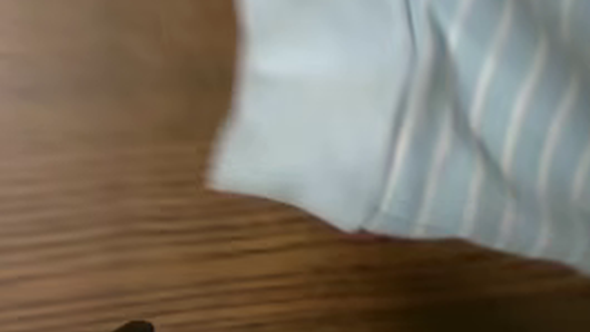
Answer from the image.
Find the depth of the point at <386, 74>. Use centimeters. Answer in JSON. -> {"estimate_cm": 15.1}
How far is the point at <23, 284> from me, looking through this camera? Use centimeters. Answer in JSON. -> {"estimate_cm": 17.0}
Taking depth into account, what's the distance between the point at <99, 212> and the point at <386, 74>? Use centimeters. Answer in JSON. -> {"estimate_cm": 6.8}
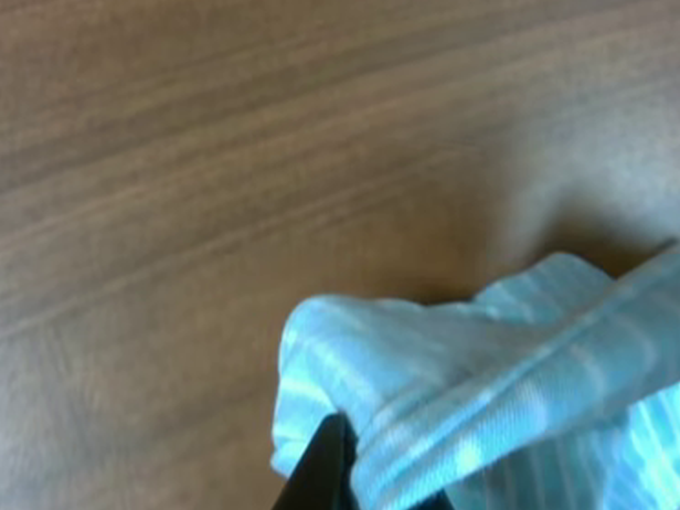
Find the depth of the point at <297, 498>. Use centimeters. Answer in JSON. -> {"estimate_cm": 6.8}
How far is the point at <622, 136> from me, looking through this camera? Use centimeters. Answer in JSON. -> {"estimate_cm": 26.0}
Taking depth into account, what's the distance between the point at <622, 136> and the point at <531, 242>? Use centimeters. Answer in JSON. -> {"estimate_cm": 7.0}
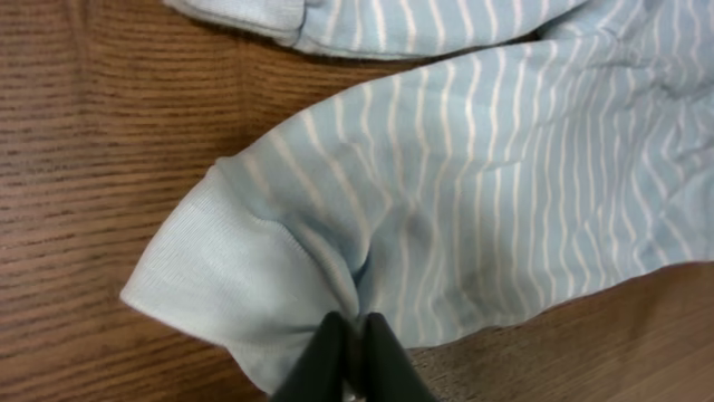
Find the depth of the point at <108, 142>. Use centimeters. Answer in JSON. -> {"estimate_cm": 8.5}
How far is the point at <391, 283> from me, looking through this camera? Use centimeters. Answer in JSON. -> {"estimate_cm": 11.6}
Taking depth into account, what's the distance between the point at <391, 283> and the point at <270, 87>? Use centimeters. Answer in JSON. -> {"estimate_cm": 6.9}
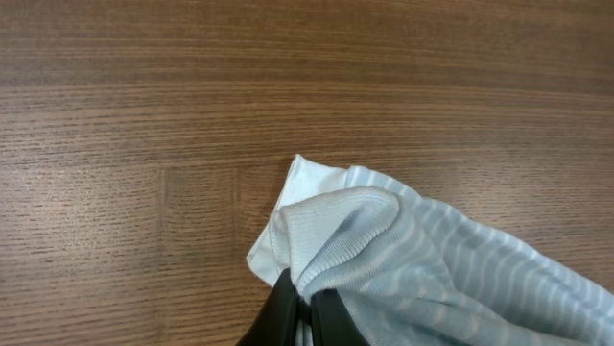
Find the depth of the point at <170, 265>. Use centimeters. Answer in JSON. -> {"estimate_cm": 15.3}
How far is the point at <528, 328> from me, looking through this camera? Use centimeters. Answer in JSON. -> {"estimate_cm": 18.5}
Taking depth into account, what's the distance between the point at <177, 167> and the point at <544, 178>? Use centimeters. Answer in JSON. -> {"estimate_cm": 23.2}
